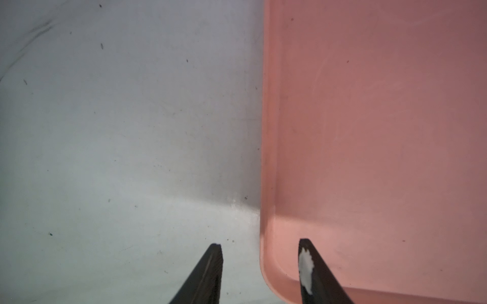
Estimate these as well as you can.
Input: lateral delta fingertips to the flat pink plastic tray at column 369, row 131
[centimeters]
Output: For the flat pink plastic tray at column 369, row 131: 7.3 cm to the right.
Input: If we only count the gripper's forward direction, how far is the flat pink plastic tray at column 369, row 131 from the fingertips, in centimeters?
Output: 3.4 cm from the fingertips.
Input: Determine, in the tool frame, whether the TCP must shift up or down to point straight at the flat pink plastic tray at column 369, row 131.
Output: To aim directly at the flat pink plastic tray at column 369, row 131, the end effector must shift, in its own frame, up.
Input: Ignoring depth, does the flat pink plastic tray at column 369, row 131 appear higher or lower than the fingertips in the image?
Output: In the image, the flat pink plastic tray at column 369, row 131 appears higher than the fingertips.
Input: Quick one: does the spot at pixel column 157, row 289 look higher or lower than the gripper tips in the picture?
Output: In the picture, the spot at pixel column 157, row 289 appears lower than the gripper tips.
